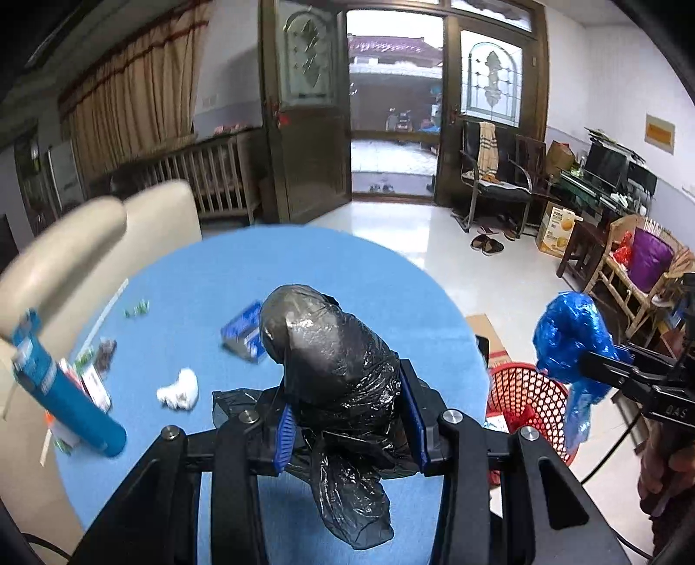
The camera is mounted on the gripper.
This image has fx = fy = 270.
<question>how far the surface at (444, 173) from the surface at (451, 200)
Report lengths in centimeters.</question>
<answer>I'd say 30.3 cm.</answer>
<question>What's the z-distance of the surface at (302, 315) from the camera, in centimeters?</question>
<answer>The camera is 9.1 cm from the surface at (302, 315).</answer>
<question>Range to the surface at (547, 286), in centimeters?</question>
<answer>Estimated at 152.8 cm.</answer>
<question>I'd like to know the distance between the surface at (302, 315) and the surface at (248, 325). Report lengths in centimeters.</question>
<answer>I get 33.3 cm.</answer>
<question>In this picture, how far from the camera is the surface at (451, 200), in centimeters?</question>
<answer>Close to 252.5 cm.</answer>
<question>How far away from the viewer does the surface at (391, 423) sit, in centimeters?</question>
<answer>10.0 cm, roughly.</answer>
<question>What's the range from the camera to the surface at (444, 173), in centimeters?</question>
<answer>It's roughly 238.5 cm from the lens.</answer>
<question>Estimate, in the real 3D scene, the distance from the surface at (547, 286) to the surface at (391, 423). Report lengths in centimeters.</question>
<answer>Approximately 202.5 cm.</answer>
